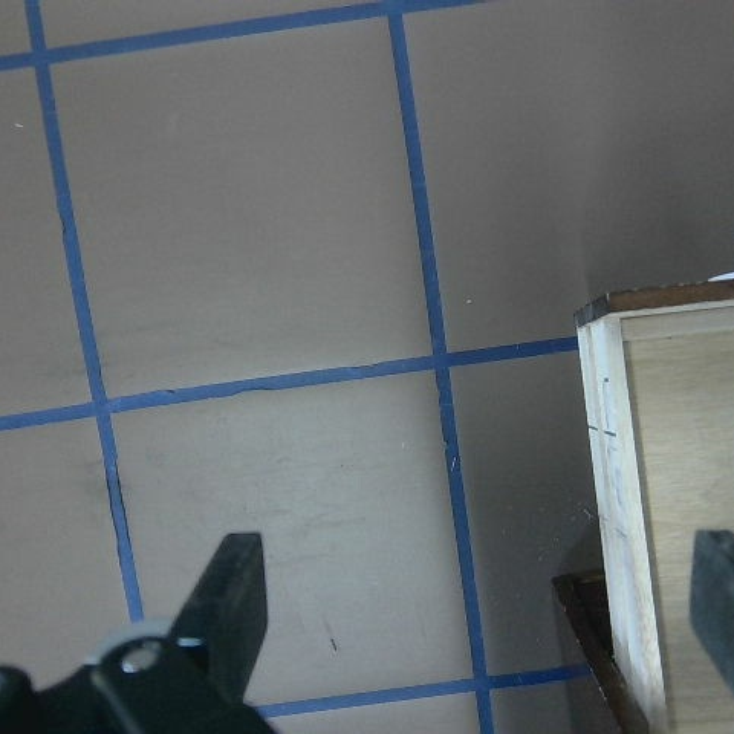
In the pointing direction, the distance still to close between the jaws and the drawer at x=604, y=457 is 200 mm.
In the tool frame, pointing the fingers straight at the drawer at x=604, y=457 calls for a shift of 74 mm right and 50 mm down.
